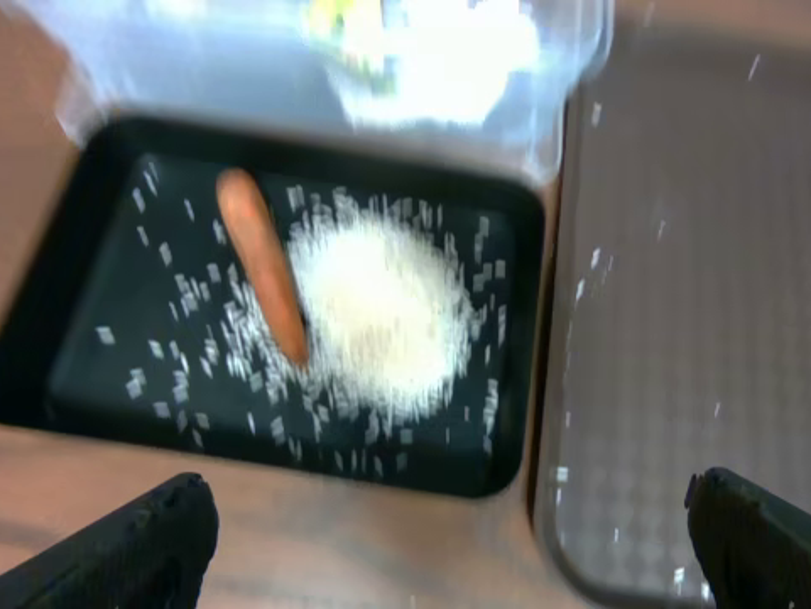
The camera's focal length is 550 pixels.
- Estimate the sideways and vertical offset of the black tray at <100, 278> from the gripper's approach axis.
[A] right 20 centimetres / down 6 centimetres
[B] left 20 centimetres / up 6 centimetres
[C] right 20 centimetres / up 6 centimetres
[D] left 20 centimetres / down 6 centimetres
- [D] left 20 centimetres / down 6 centimetres
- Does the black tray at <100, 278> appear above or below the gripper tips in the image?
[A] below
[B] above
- [B] above
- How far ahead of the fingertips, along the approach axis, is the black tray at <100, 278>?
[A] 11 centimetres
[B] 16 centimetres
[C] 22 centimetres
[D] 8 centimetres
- [C] 22 centimetres
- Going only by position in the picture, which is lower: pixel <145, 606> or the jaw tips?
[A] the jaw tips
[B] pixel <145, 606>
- [B] pixel <145, 606>
